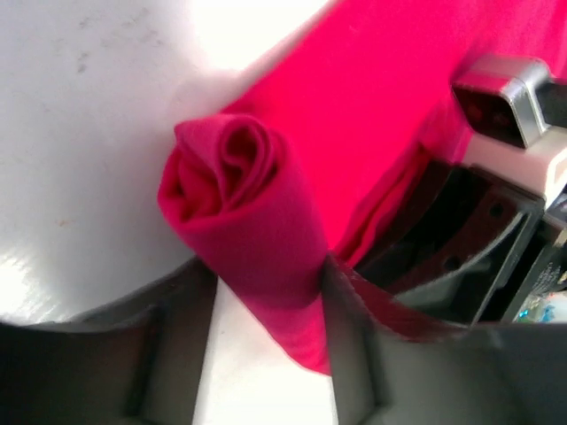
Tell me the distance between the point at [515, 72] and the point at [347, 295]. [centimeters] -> 14.8
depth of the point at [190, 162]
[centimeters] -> 11.0
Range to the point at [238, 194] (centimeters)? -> 10.3
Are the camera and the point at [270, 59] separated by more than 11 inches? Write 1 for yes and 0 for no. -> 0
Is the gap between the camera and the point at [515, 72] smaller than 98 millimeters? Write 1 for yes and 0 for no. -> 0
